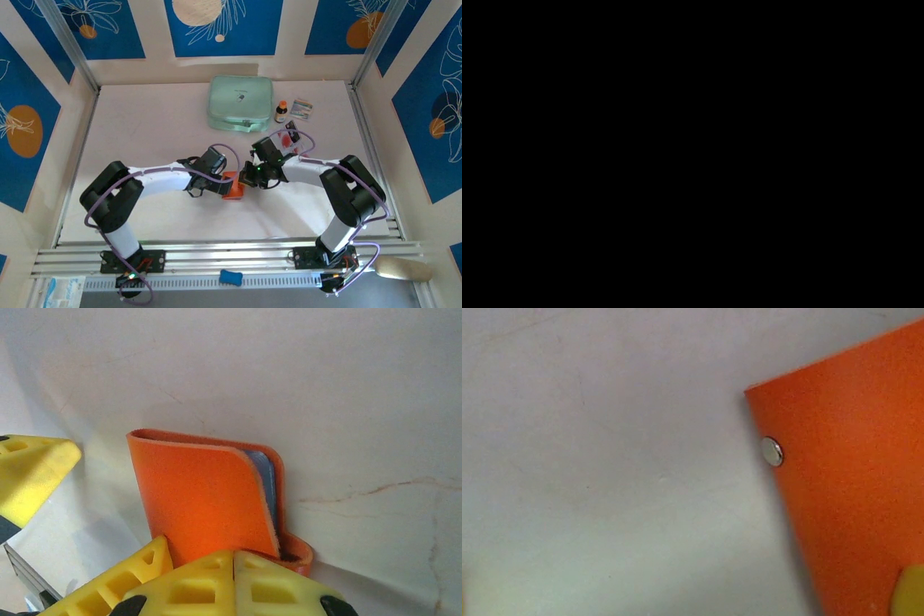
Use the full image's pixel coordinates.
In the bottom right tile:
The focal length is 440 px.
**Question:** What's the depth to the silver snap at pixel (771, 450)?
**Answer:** 9.0 centimeters

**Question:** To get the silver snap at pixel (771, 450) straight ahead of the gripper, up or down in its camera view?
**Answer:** up

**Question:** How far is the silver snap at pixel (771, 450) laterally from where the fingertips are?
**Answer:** right by 1.9 centimeters

